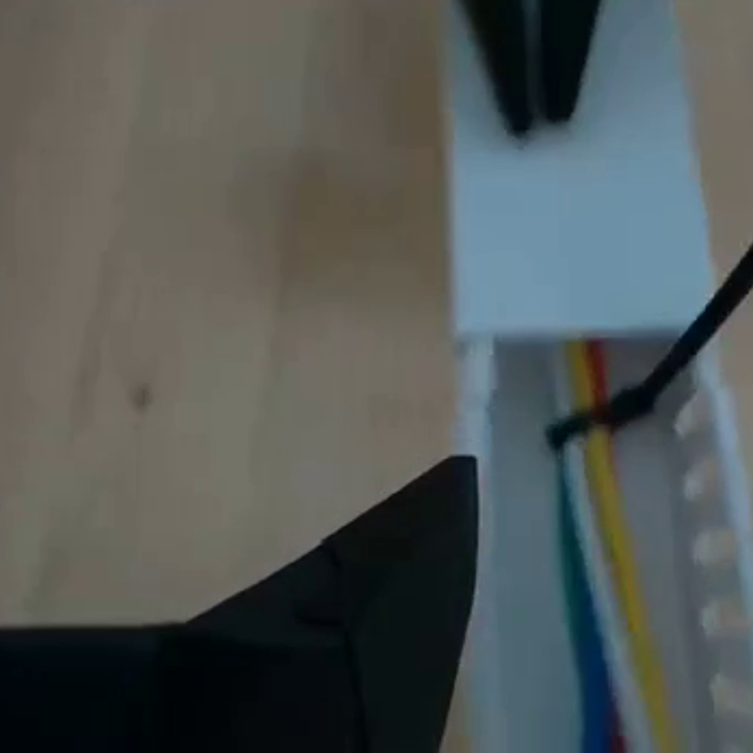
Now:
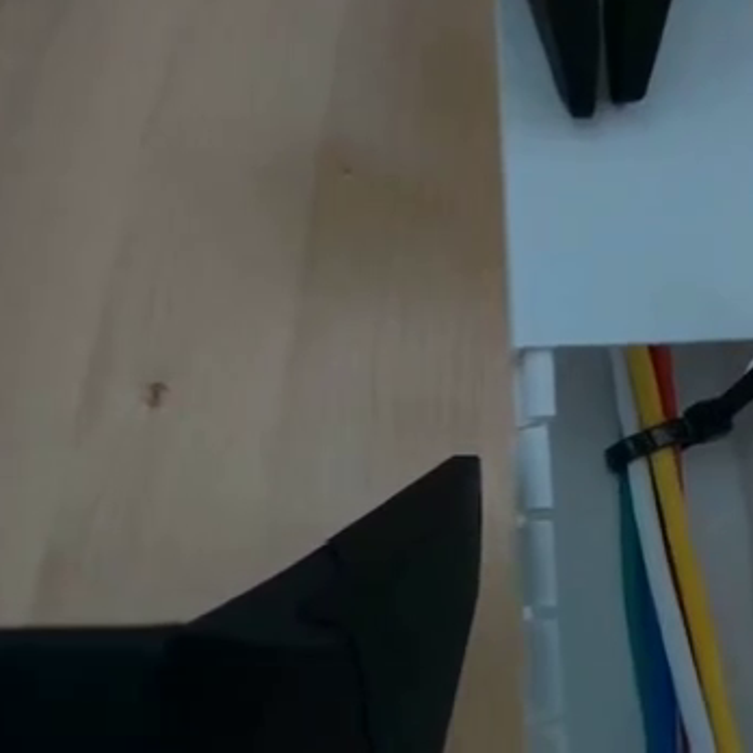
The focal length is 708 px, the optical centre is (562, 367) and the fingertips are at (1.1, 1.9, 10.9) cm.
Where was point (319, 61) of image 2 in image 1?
[287, 85]
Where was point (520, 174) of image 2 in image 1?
[467, 183]
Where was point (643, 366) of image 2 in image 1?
[579, 357]
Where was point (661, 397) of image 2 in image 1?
[594, 384]
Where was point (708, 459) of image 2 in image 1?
[636, 440]
